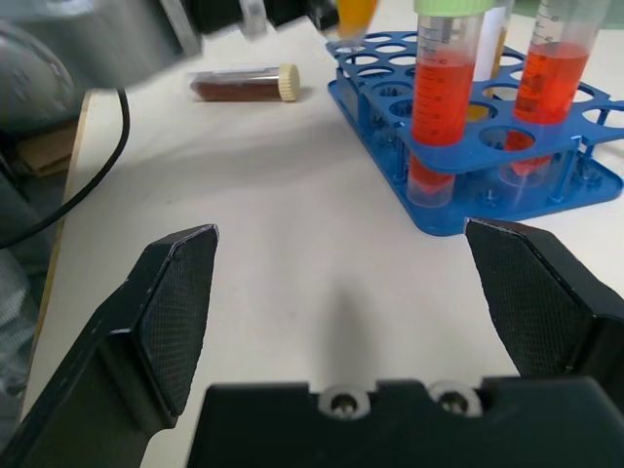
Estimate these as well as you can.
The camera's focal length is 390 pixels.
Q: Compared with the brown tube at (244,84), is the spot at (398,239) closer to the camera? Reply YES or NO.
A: YES.
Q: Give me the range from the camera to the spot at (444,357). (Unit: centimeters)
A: Roughly 15.5 cm.
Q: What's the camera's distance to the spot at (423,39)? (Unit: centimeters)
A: Close to 17.0 cm.
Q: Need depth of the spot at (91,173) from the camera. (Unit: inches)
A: Around 11.9 in.
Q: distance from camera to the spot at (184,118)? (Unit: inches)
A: Close to 14.2 in.
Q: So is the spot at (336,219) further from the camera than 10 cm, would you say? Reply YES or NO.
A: YES.
